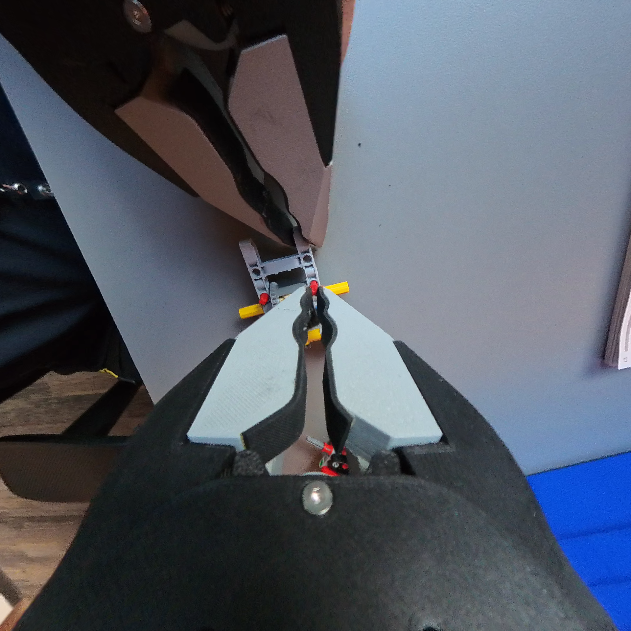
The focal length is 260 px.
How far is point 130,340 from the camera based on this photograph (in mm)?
208

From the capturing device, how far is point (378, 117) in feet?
0.47

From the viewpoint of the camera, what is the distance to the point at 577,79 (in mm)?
131

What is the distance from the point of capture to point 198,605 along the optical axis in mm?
38

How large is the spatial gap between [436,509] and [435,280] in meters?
0.15

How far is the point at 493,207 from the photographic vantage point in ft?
0.51

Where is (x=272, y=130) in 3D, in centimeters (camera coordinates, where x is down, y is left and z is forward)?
(-6.3, 1.5, 9.1)

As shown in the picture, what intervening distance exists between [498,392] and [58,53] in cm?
28.3

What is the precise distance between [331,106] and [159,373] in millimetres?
221

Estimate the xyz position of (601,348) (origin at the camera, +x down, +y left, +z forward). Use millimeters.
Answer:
(23, -200, 185)

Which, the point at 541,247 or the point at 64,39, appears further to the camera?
the point at 541,247

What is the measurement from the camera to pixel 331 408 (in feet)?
0.25

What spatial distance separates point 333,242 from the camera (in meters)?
0.17

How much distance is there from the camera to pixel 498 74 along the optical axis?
0.13m

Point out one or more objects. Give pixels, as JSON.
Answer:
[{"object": "red pin", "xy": [313, 286]}]

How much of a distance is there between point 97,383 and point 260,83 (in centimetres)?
142.5

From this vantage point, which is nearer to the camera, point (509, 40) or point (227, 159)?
point (227, 159)
